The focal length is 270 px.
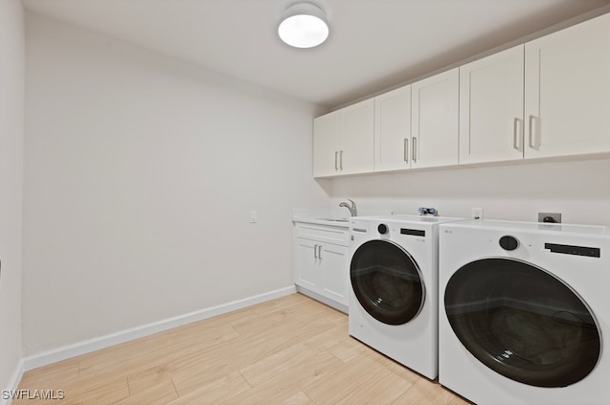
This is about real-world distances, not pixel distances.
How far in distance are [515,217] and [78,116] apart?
10.4 ft

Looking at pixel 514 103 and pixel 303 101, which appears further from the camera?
pixel 303 101

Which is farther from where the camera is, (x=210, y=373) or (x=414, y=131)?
(x=414, y=131)

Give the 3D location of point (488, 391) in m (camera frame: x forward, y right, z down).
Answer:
(1.37, 0.93, 0.96)

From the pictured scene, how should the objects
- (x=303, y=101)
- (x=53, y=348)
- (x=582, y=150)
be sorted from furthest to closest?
1. (x=303, y=101)
2. (x=53, y=348)
3. (x=582, y=150)

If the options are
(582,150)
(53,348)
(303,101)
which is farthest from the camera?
(303,101)

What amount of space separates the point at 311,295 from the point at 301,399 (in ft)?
4.76

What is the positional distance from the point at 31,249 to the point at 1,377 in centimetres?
72

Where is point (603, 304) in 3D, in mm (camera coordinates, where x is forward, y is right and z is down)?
(1071, 1187, 407)

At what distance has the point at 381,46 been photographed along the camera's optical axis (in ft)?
6.69

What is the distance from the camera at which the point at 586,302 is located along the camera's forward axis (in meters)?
1.10

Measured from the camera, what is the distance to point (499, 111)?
1.79 m

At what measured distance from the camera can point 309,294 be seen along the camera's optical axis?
2.94 metres

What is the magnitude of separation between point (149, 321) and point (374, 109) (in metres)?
2.69

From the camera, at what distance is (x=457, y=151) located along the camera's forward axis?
2.01m

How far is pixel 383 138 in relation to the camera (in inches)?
98.7

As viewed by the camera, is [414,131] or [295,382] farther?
[414,131]

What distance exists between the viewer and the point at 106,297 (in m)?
1.98

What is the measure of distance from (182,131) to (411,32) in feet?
6.32

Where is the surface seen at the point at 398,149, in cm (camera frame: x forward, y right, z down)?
(239, 83, -47)

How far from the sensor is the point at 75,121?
184 cm

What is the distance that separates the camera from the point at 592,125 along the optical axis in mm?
1456

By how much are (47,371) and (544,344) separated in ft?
9.09
